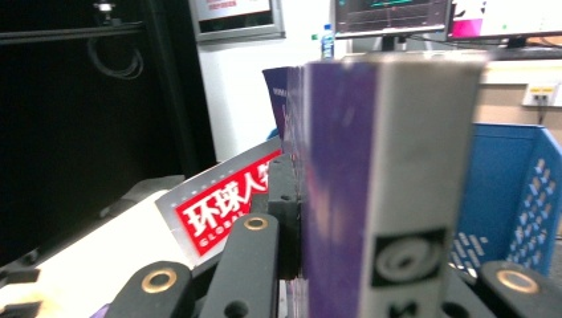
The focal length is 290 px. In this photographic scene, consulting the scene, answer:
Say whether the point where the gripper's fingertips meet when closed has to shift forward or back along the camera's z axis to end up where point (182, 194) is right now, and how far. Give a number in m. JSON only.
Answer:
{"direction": "forward", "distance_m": 0.137}

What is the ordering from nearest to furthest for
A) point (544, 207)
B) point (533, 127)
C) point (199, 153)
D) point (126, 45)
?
point (544, 207), point (533, 127), point (126, 45), point (199, 153)

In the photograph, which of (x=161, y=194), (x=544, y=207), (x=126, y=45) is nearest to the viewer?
(x=544, y=207)

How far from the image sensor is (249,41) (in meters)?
1.609

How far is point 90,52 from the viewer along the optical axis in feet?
4.594

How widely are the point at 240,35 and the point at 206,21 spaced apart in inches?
10.08

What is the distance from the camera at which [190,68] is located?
1581 mm

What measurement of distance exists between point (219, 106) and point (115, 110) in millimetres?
604

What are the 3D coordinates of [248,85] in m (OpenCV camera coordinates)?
(-0.189, -0.443, 1.733)

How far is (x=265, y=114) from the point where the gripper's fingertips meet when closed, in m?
1.687

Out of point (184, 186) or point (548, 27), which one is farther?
point (548, 27)

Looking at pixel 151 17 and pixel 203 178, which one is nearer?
pixel 203 178

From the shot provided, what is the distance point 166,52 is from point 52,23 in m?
0.483

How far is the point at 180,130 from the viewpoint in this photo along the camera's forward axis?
1.702 m

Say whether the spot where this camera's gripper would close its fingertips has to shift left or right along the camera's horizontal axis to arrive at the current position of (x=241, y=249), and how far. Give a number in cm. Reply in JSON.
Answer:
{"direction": "left", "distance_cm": 1.8}

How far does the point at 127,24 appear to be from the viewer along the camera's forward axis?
1.460m

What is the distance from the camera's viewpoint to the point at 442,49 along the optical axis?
159.6 centimetres

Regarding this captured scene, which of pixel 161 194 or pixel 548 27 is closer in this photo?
pixel 161 194

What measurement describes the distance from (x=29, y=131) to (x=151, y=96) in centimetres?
63.0

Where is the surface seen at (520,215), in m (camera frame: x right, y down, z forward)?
(0.237, 0.056, 0.282)

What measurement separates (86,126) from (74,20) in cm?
49.9

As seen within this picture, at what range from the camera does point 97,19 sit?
1.381 meters

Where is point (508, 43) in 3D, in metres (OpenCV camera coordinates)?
(1.128, -0.573, 1.411)

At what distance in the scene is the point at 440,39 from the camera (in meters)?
1.582

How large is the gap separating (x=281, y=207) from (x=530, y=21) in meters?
1.788

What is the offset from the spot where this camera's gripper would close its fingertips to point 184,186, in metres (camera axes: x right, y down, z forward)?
(-0.092, 0.017, 0.140)

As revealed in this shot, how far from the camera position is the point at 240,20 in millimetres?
1594
